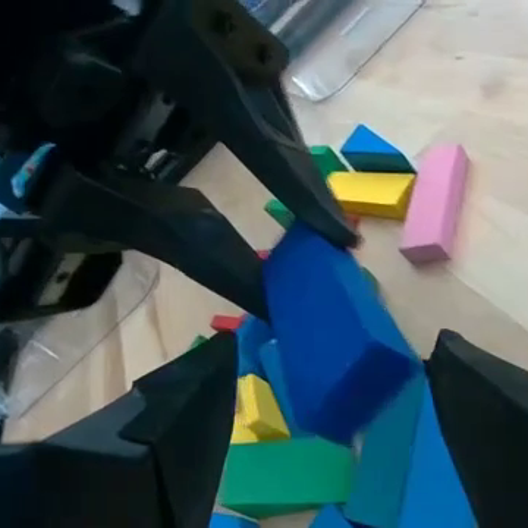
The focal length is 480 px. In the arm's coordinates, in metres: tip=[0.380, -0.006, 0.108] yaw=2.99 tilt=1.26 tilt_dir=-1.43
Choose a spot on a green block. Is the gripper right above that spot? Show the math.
Green block: at (286, 475)
Going straight down, the gripper lands at: (341, 346)
Offset right in the image ≈ -0.103 m
Offset up in the image ≈ 0.025 m (measured parallel to the ground, though from here the point appears below the landing spot)
Image right, in the arm's axes = (cos(yaw), sin(yaw)) = (cos(2.99), sin(2.99)) = (-0.989, 0.151)
Image up, in the arm's axes = (-sin(yaw), cos(yaw)) = (-0.151, -0.989)
Move = offset right × image right + offset up × image up = -0.103 × (-0.989, 0.151) + 0.025 × (-0.151, -0.989) = (0.098, -0.040) m
New position = tip + move = (0.380, -0.006) + (0.098, -0.040) = (0.478, -0.046) m
Length of the move = √(0.098² + (-0.040)²) = 0.106 m
Lined up (within 0.02 m)? 0.106 ≥ 0.02, so no
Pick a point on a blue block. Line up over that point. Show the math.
Blue block: at (352, 361)
Going straight down, the gripper lands at: (341, 346)
Offset right in the image ≈ 0.010 m
Offset up in the image ≈ -0.014 m
Image right, in the arm's axes = (cos(yaw), sin(yaw)) = (cos(2.99), sin(2.99)) = (-0.989, 0.151)
Image up, in the arm's axes = (-sin(yaw), cos(yaw)) = (-0.151, -0.989)
Move = offset right × image right + offset up × image up = 0.010 × (-0.989, 0.151) + (-0.014) × (-0.151, -0.989) = (-0.008, 0.015) m
New position = tip + move = (0.380, -0.006) + (-0.008, 0.015) = (0.372, 0.009) m
Length of the move = √((-0.008)² + 0.015²) = 0.017 m
Already lined up (within 0.02 m)? 0.017 < 0.02, so yes
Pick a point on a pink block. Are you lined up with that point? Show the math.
Pink block: at (430, 226)
Going straight down, the gripper lands at: (341, 346)
Offset right in the image ≈ -0.004 m
Offset up in the image ≈ 0.132 m
Image right, in the arm's axes = (cos(yaw), sin(yaw)) = (cos(2.99), sin(2.99)) = (-0.989, 0.151)
Image up, in the arm's axes = (-sin(yaw), cos(yaw)) = (-0.151, -0.989)
Move = offset right × image right + offset up × image up = -0.004 × (-0.989, 0.151) + 0.132 × (-0.151, -0.989) = (-0.016, -0.131) m
New position = tip + move = (0.380, -0.006) + (-0.016, -0.131) = (0.364, -0.137) m
Length of the move = √((-0.016)² + (-0.131)²) = 0.132 m
Lined up (within 0.02 m)? 0.132 ≥ 0.02, so no
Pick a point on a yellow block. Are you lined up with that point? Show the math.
Yellow block: at (371, 192)
Going straight down, the gripper lands at: (341, 346)
Offset right in the image ≈ -0.032 m (measured parallel to the ground, though from here the point appears right of the landing spot)
Offset up in the image ≈ 0.181 m
Image right, in the arm's axes = (cos(yaw), sin(yaw)) = (cos(2.99), sin(2.99)) = (-0.989, 0.151)
Image up, in the arm's axes = (-sin(yaw), cos(yaw)) = (-0.151, -0.989)
Move = offset right × image right + offset up × image up = -0.032 × (-0.989, 0.151) + 0.181 × (-0.151, -0.989) = (0.004, -0.184) m
New position = tip + move = (0.380, -0.006) + (0.004, -0.184) = (0.384, -0.190) m
Length of the move = √(0.004² + (-0.184)²) = 0.184 m
Lined up (within 0.02 m)? 0.184 ≥ 0.02, so no
